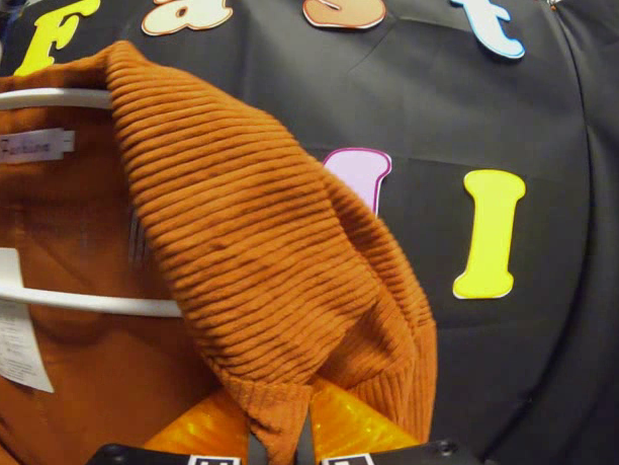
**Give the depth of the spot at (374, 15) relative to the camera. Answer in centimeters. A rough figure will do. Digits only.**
57

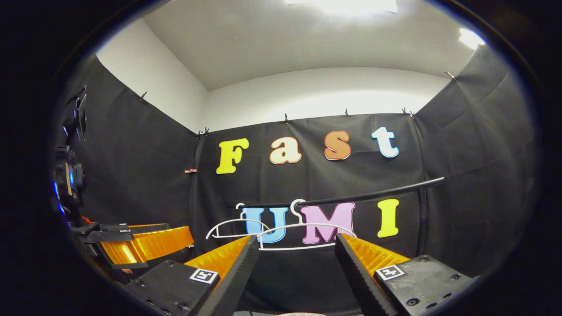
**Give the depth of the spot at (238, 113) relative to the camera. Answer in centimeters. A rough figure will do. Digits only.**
197

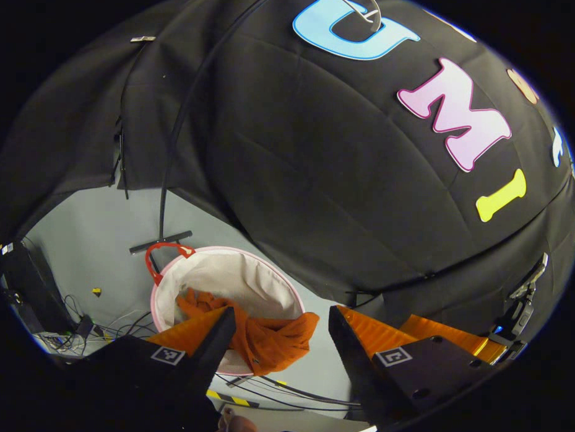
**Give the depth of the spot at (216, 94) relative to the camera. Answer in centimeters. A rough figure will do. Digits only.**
49

